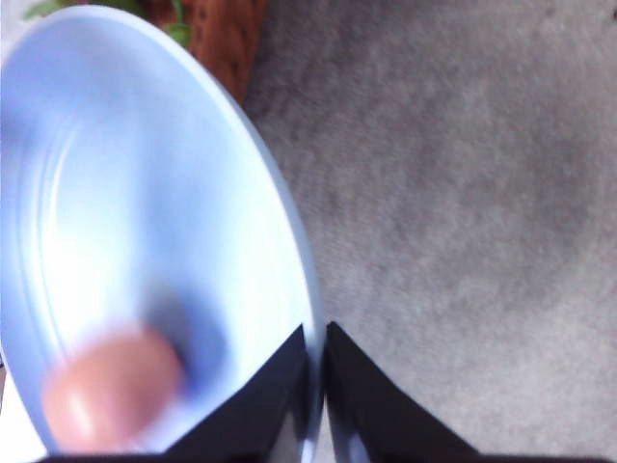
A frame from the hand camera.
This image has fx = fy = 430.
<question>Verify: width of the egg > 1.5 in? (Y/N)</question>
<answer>Y</answer>
